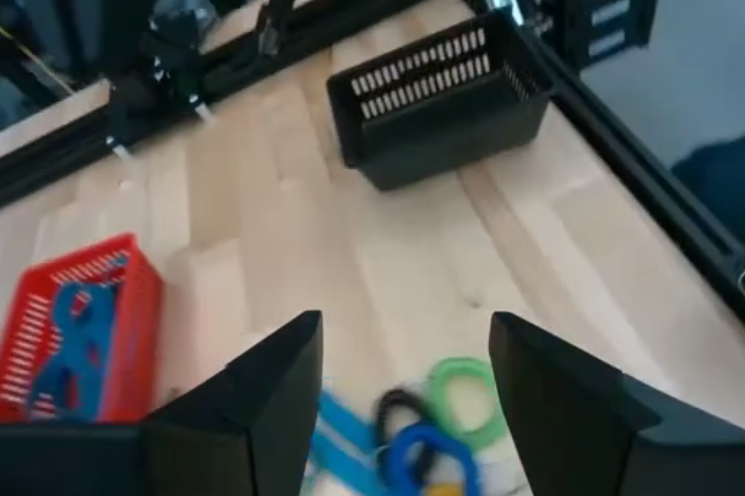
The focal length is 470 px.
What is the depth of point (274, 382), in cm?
7.0
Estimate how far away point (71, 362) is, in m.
0.358
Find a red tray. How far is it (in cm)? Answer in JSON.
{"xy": [74, 333], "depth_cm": 37.1}
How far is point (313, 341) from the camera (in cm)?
8.9
